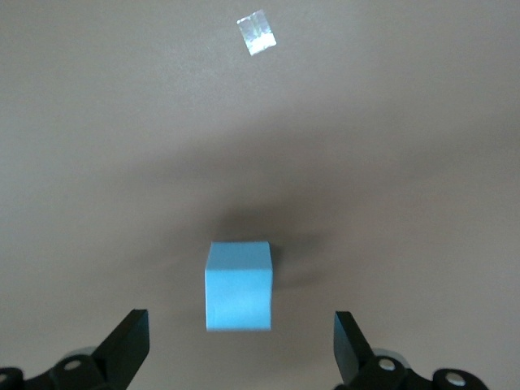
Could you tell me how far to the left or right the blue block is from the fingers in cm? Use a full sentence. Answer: With respect to the gripper tips, the lateral displacement of the blue block is 0.9 centimeters to the left.
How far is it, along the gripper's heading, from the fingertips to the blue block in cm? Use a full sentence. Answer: The forward offset of the blue block from the gripper's fingertips along the gripper's axis is 9.3 centimeters.
